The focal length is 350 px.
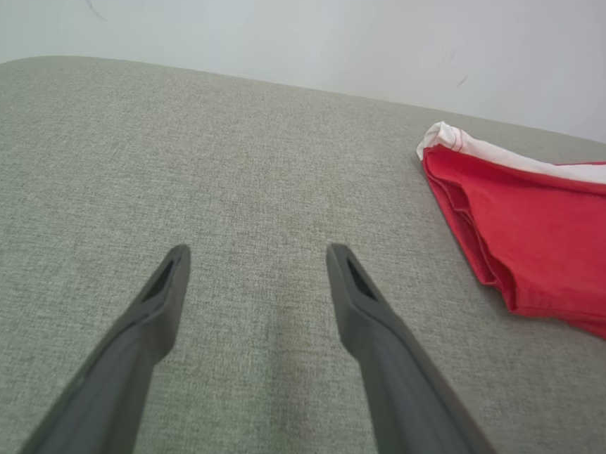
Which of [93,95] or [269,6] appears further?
[269,6]

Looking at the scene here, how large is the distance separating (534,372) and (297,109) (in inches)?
9.52

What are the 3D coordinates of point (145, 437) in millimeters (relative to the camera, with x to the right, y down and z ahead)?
(-54, 74, 113)

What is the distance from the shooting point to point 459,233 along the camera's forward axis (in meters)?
0.214

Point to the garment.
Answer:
[578, 232]

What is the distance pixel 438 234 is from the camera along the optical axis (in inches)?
8.44

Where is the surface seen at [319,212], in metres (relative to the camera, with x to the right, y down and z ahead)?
(0.009, -0.008, 0.205)

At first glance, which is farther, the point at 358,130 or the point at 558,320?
the point at 358,130

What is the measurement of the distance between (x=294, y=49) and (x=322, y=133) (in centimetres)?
30.8

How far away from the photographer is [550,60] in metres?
0.556

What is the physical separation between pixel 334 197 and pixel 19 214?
17.7cm

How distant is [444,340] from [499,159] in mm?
148

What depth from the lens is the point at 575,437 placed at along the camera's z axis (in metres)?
0.152

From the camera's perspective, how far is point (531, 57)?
55.2 cm

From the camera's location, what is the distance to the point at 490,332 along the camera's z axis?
0.175 meters

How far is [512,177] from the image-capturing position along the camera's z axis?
10.04 inches

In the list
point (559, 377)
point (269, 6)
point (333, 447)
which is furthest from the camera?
point (269, 6)

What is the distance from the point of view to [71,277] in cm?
14.2
